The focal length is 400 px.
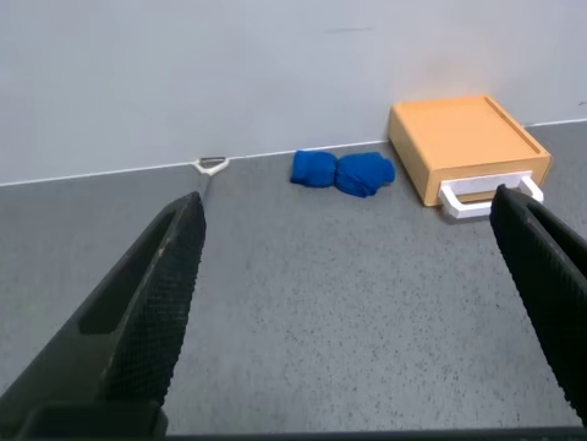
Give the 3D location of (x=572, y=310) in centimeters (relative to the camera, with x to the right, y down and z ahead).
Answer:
(5.8, 1.9, 7.8)

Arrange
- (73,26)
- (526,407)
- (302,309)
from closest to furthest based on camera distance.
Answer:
1. (526,407)
2. (302,309)
3. (73,26)

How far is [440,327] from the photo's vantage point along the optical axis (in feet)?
1.553

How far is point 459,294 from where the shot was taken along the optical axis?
50.5 cm

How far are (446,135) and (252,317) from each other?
0.432 metres

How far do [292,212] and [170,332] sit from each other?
552 millimetres

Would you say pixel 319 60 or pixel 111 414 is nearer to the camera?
pixel 111 414

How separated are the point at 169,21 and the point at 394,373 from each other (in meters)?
0.582

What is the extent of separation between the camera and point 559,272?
0.272ft

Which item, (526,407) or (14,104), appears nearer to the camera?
(526,407)

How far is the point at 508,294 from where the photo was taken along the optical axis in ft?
1.637

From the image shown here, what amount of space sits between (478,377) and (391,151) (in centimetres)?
44.8

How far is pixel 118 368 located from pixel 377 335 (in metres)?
0.439

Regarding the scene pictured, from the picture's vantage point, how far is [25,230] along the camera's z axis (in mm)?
656

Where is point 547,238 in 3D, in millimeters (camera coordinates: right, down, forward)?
(60, 4, 90)

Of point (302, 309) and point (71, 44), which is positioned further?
point (71, 44)

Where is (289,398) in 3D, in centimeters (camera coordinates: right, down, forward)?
(-0.4, 19.2, 42.7)

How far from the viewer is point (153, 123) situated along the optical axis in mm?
706

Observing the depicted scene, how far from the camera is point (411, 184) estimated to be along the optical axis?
675 millimetres

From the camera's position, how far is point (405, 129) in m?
0.674

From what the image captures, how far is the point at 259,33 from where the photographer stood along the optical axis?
0.625m

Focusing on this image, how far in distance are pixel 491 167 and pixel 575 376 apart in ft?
1.860

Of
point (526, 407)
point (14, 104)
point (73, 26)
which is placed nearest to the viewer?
point (526, 407)
